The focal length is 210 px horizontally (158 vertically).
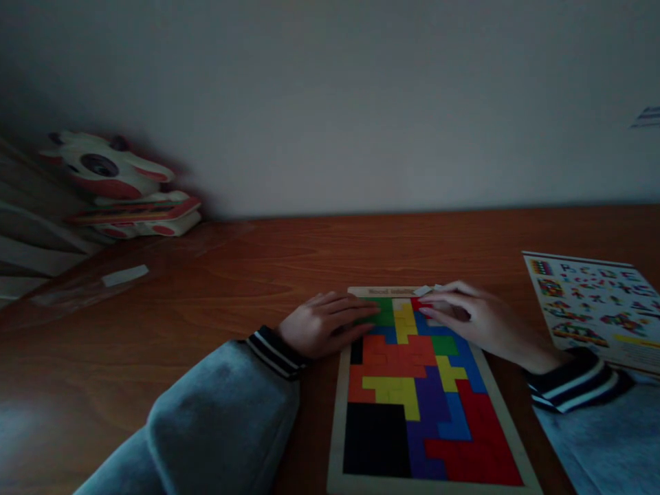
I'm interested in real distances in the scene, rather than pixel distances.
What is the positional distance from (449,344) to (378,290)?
0.136 meters

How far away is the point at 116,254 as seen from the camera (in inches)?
24.33

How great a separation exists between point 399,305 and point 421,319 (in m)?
0.040

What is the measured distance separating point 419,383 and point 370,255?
0.877 ft

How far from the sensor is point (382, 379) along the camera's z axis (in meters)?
0.244

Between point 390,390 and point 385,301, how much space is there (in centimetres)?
14.3

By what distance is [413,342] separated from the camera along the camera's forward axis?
273 mm

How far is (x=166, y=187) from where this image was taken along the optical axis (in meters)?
0.619

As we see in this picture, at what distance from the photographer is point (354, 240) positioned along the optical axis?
1.599 ft

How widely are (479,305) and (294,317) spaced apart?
226 millimetres

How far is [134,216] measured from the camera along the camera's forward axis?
58.1cm

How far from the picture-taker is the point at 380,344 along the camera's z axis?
0.281m

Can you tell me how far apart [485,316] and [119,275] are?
697 millimetres

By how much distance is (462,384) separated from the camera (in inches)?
8.86

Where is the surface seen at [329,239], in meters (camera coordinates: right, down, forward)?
(0.003, -0.025, 0.502)

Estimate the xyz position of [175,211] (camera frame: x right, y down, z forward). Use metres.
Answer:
(-0.372, -0.118, 0.569)

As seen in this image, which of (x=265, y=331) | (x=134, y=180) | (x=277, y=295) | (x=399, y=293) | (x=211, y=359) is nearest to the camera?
(x=211, y=359)

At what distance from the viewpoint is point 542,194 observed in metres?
0.512

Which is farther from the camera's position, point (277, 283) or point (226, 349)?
point (277, 283)

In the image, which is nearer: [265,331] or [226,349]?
[226,349]

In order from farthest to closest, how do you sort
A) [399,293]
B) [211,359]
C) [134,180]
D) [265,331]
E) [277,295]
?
1. [134,180]
2. [277,295]
3. [399,293]
4. [265,331]
5. [211,359]

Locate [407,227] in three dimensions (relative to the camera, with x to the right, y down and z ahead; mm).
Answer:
(196, -67, 514)

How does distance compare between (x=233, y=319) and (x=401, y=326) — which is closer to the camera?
(x=401, y=326)
